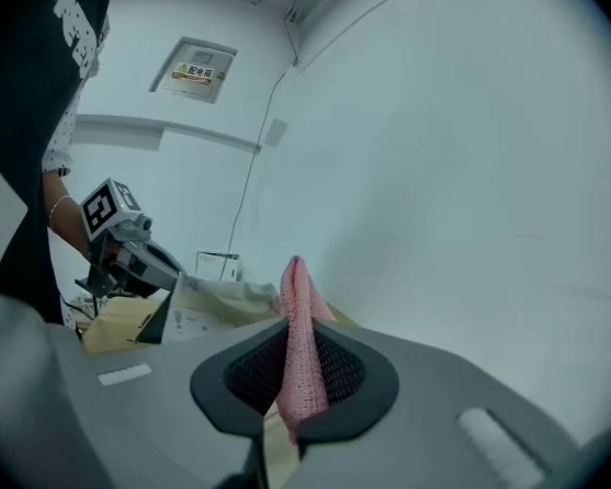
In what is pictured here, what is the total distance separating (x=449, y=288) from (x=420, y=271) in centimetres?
6.9

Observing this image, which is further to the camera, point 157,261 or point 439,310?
point 439,310

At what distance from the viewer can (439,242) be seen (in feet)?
0.933

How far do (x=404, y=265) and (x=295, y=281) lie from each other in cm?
32.5

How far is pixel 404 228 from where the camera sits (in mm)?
353

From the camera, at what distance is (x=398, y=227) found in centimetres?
36.4

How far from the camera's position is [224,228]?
41.95 inches

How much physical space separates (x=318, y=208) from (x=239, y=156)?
2.565 feet

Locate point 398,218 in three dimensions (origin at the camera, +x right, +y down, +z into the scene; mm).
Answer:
(223, -60, 365)

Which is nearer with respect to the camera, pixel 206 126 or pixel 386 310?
pixel 386 310

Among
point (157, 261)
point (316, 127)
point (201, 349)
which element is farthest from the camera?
point (316, 127)

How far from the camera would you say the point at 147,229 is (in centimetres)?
19.9

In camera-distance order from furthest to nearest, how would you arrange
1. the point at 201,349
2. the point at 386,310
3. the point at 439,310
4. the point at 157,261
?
the point at 386,310 > the point at 439,310 > the point at 157,261 > the point at 201,349

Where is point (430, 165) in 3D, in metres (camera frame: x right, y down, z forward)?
(0.281, -0.174, 0.297)

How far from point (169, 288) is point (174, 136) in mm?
1130

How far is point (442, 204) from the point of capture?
0.918ft

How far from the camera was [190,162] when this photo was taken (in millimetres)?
848

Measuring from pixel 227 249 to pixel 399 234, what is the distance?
3.543ft

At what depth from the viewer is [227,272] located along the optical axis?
1100 millimetres

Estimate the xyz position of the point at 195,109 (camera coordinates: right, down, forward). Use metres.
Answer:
(-0.691, -0.856, 0.733)

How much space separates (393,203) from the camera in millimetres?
379

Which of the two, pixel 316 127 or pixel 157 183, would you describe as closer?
pixel 316 127

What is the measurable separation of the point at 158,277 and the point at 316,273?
0.493 metres
